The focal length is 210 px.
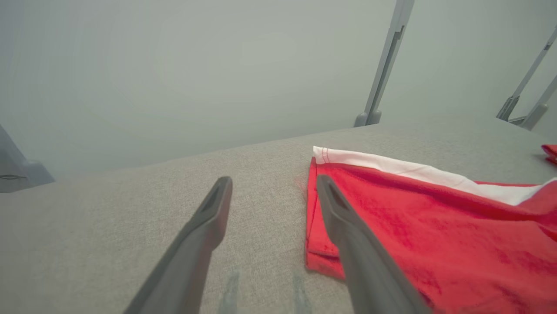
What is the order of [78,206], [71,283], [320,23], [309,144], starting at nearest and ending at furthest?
[71,283] < [78,206] < [309,144] < [320,23]

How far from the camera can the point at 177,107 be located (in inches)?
16.10

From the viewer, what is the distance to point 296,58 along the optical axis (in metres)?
0.421

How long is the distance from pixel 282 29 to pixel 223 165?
0.272 m

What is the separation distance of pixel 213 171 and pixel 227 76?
0.223 meters

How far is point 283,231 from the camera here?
20.2 cm

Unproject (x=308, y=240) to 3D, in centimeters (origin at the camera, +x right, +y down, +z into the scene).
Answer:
(2.6, 6.4, 18.6)

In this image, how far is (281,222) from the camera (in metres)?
0.209

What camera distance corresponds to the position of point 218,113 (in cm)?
44.1

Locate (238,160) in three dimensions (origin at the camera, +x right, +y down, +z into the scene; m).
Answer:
(-0.055, -0.009, 0.285)

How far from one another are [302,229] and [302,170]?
9.1 cm

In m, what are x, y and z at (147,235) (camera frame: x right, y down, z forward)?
(-0.119, 0.061, 0.189)

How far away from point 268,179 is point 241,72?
0.817 ft

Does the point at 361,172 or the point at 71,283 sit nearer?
the point at 71,283

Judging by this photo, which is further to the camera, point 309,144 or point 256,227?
point 309,144

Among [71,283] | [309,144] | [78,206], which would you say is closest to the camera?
[71,283]

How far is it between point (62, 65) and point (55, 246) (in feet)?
0.999

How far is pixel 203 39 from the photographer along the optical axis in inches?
13.63

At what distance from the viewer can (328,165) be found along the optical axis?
0.257 metres

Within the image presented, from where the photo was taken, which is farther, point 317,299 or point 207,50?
point 207,50

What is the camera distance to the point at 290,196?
0.238m

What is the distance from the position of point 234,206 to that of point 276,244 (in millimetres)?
61

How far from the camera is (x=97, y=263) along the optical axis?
166 mm
